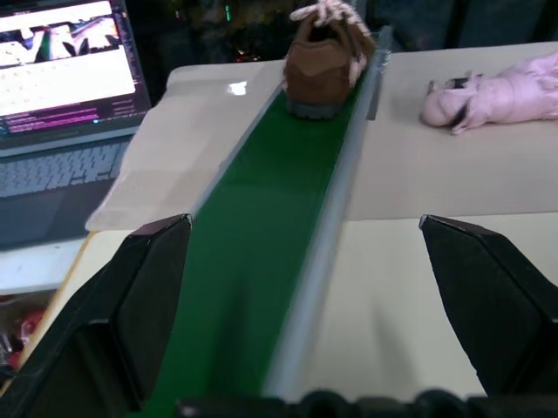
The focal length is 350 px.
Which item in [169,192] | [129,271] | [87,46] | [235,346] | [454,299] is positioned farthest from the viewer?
[87,46]

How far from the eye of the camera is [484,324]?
0.075m

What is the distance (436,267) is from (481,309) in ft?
0.077

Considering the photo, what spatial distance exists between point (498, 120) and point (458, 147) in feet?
0.179

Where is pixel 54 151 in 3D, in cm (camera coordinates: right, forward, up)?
(-35.1, 52.9, 8.9)

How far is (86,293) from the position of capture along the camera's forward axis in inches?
2.53

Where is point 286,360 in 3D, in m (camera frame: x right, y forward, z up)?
(0.003, 0.137, -0.061)

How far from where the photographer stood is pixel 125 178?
34.5 centimetres

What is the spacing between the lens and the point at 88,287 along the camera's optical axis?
66 mm

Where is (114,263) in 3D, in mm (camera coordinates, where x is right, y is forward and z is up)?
(-34, 70, -11)

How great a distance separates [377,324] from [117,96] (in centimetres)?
50.2

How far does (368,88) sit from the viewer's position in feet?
1.014

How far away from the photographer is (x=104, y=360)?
2.42 inches

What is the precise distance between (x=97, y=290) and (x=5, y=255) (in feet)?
1.403

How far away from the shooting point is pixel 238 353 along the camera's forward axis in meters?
0.138

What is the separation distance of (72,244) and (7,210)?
137 millimetres

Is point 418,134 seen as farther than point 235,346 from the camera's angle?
Yes

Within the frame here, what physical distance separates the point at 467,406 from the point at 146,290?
0.198 ft

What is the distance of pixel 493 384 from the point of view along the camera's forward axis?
72 millimetres

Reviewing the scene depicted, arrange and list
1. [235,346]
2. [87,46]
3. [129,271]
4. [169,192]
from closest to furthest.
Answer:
[129,271]
[235,346]
[169,192]
[87,46]

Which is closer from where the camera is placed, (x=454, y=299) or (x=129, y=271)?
(x=129, y=271)

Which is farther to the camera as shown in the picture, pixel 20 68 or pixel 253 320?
pixel 20 68

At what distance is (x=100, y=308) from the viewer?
6.0 cm
